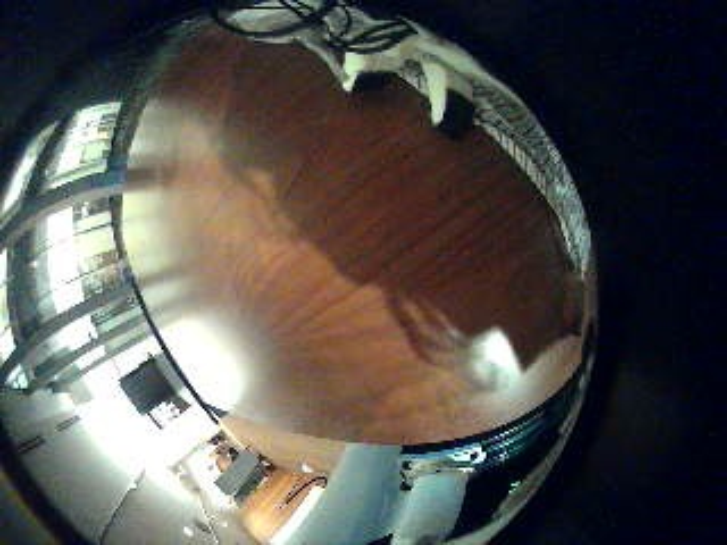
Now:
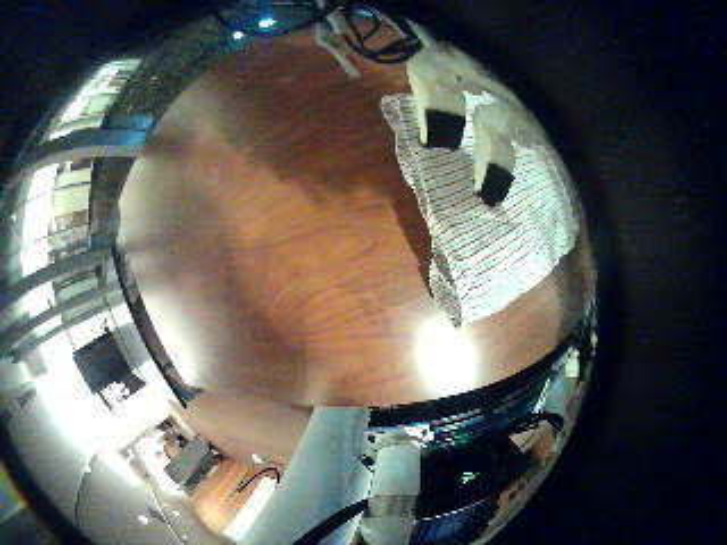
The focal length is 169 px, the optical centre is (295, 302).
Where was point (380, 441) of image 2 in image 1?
[419, 468]
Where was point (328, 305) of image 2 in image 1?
[277, 295]
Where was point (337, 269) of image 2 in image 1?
[270, 231]
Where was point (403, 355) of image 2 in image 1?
[430, 370]
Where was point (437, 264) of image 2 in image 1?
moved
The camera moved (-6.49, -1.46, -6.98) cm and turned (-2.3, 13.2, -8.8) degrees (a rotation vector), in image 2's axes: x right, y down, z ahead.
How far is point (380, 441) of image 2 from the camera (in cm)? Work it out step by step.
Match in image 1: (419, 468)
Lens distortion: too large to triangulate
Depth: about 25.5 cm
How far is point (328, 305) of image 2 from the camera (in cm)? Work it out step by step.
Match in image 1: (277, 295)
Lens distortion: small
Without the rotation = (277, 295) rotated by (2.3, -13.2, 8.8) degrees = (238, 282)
Parallax in x = 238 - 328 = -90 px
Pixels from centre = 238 - 295 = -57 px
Depth = (focal length * move right - pixels from centre * move ahead) / parallax = (169 * (-6.49) - (-57) * (-6.98)) / (-90) = (-1096.81 - 397.86) / (-90) = -1494.67 / (-90) = 16.6 cm
